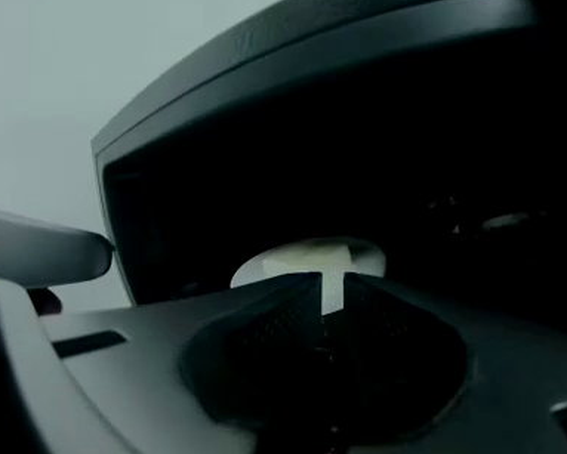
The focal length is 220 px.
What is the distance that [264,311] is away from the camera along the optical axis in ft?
0.246

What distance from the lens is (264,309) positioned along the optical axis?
0.076 meters

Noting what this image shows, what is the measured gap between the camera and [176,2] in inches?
18.85

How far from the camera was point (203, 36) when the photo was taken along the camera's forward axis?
57.8cm

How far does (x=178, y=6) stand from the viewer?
1.600 ft

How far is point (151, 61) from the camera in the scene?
0.492 meters
